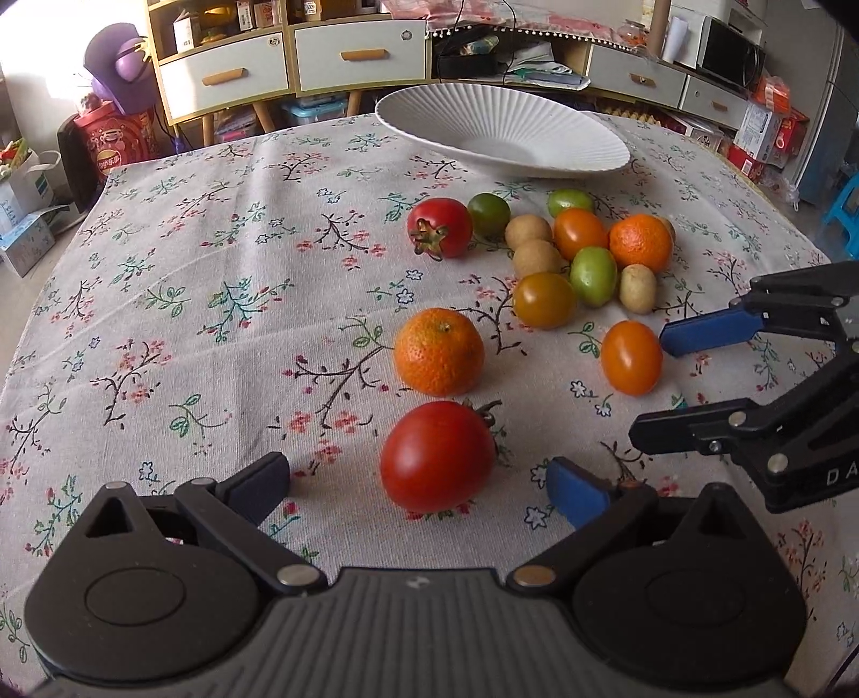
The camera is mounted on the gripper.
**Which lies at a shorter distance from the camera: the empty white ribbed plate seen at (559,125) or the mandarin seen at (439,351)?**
the mandarin

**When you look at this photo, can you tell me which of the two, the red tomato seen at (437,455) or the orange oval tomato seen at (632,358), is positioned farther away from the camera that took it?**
the orange oval tomato

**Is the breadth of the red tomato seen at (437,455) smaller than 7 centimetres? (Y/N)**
Y

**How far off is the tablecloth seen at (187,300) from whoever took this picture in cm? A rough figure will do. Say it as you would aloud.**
twenty centimetres

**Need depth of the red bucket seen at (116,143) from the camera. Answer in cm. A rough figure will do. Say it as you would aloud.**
eighty-two centimetres

